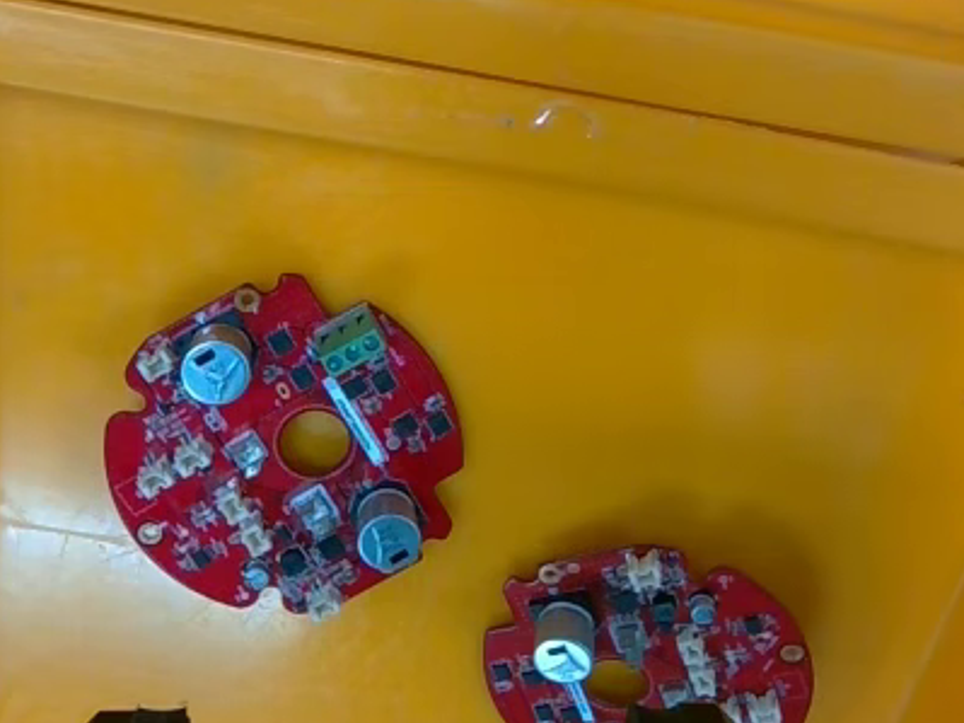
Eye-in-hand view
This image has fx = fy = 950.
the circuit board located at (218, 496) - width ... 9.2 cm
